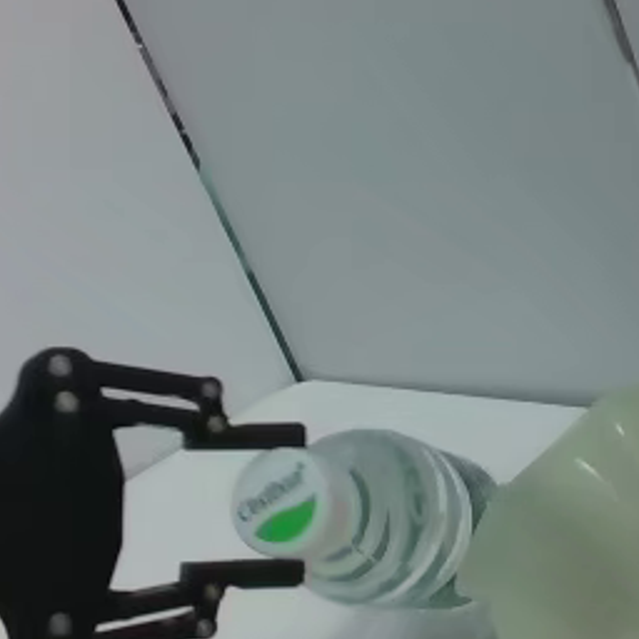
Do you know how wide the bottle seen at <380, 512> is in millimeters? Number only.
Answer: 58
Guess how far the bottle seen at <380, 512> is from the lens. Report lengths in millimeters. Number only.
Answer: 486
